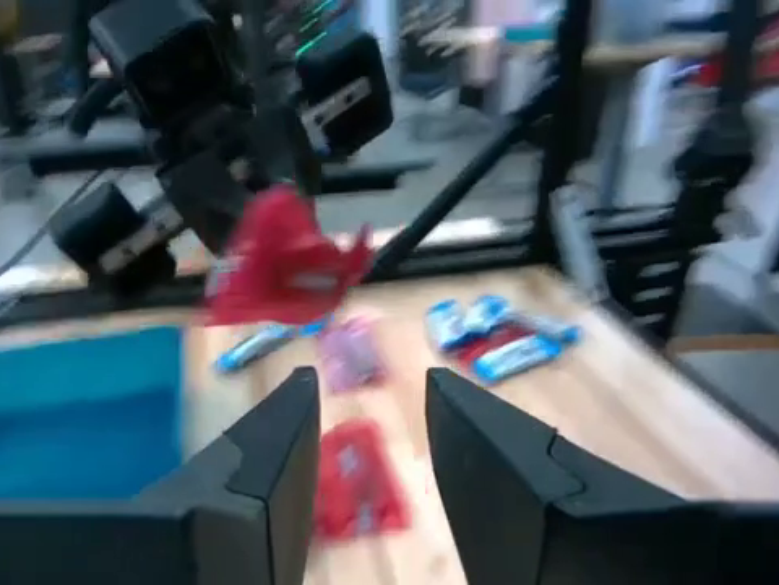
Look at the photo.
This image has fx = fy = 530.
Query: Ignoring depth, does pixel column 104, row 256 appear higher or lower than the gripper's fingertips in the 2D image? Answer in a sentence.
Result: Pixel column 104, row 256 is higher in the 2D image.
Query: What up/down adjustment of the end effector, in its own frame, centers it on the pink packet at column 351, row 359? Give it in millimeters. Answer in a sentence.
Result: For the arm to point straight at the pink packet at column 351, row 359, its up/down shift in the end effector's frame is 189 mm down.
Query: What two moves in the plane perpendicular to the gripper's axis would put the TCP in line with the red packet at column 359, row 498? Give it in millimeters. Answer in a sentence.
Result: In gripper coordinates, pointing the fingers straight at the red packet at column 359, row 498 calls for a shift of 13 mm right and 212 mm down.
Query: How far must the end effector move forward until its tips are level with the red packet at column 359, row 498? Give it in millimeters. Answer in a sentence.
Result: Along the tool axis, the red packet at column 359, row 498 sits beyond the tool tip by 213 mm.
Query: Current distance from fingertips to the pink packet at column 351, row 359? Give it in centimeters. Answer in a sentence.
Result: From the fingertips, the distance to the pink packet at column 351, row 359 comes to 43.4 cm.
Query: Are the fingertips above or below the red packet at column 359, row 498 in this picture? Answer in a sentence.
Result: In the picture, the fingertips are above the red packet at column 359, row 498.
